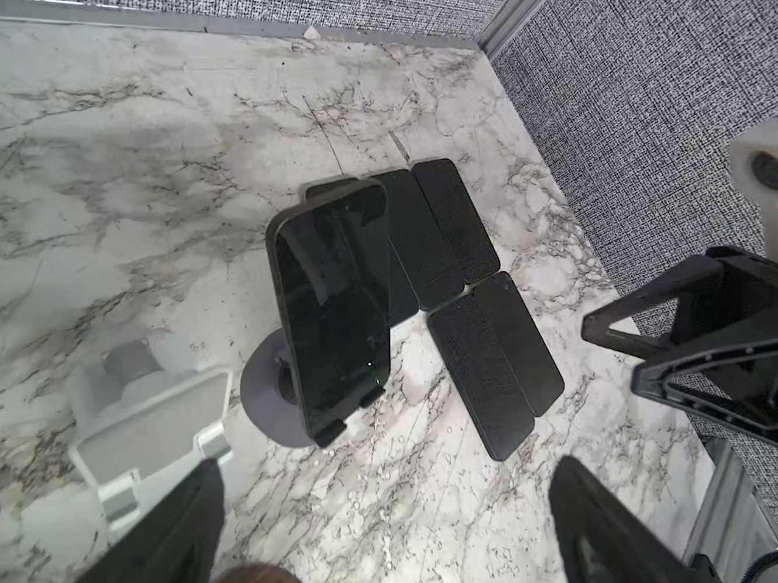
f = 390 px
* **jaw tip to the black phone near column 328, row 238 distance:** 12 cm
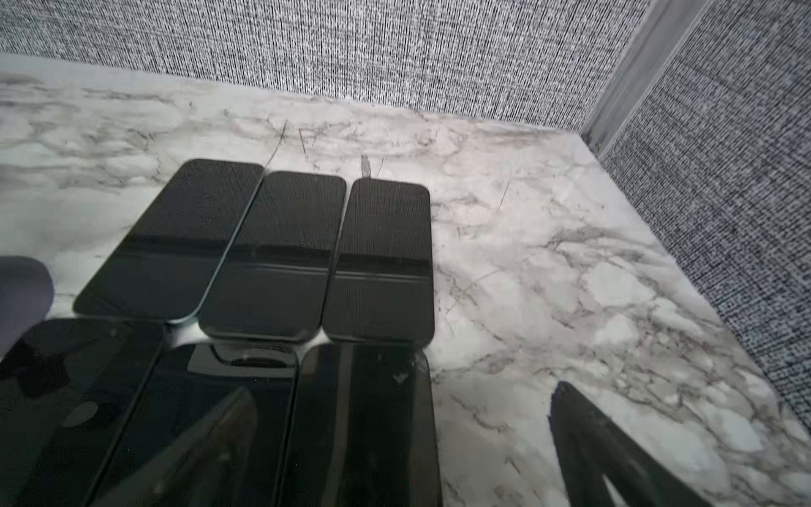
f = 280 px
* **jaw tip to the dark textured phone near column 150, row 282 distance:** 17 cm
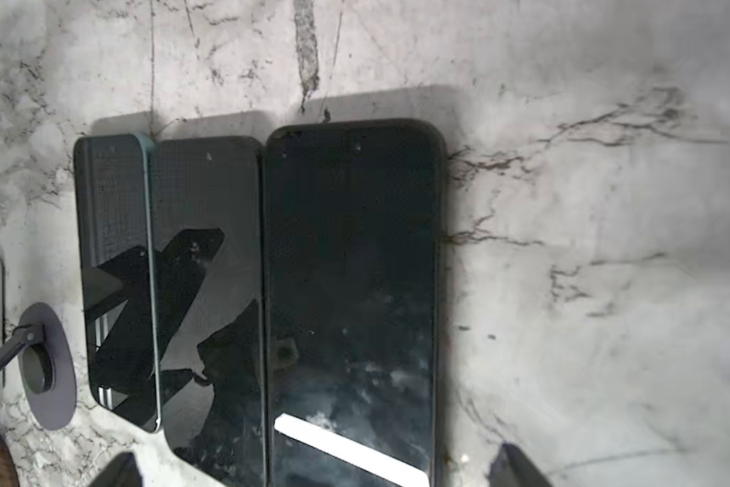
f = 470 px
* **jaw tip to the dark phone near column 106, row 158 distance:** 20 cm
